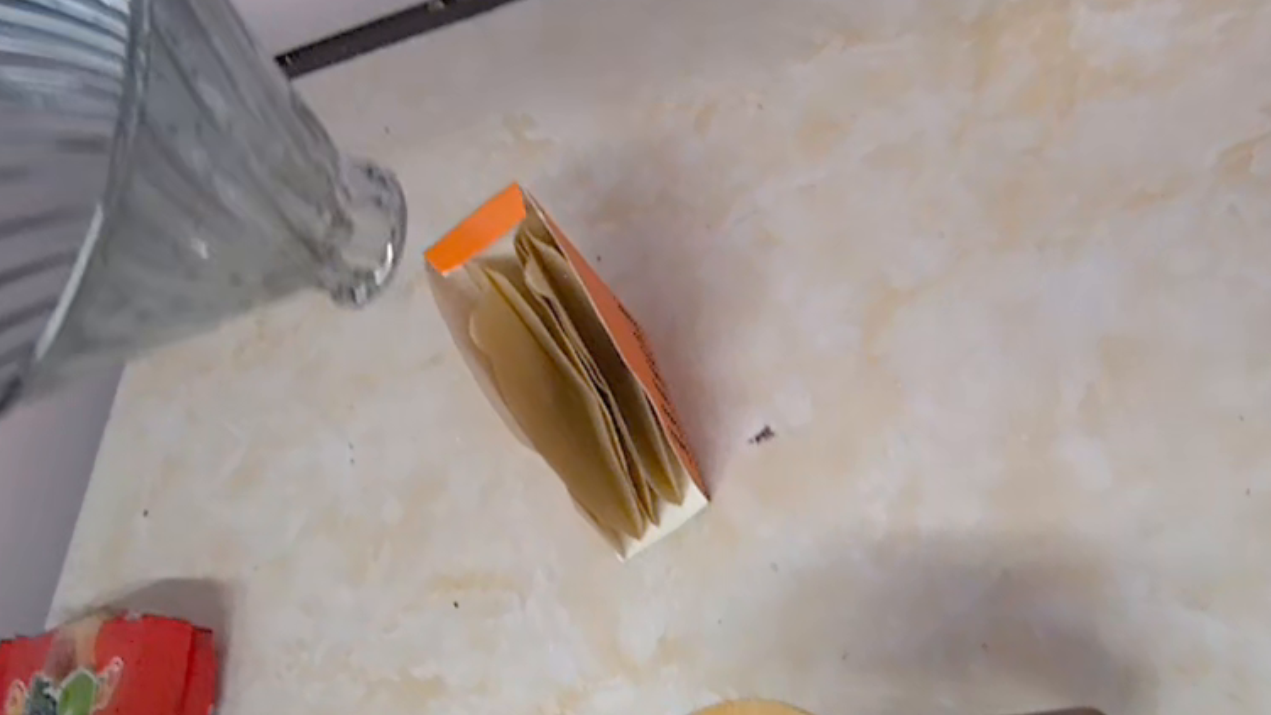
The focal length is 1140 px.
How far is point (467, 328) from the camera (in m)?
0.49
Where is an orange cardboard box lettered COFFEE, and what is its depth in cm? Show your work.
Position in the image: (541, 328)
Edges: (463, 220), (676, 525)
Size in the image = sqrt((676 - 463)^2 + (525 - 220)^2) = 372 px
Actual size: about 15.8 cm
Depth = focal length * actual size / size in the image = 1140 * 15.8 / 372 = 48.4 cm
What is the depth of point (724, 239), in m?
0.56
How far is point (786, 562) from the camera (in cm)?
48.7
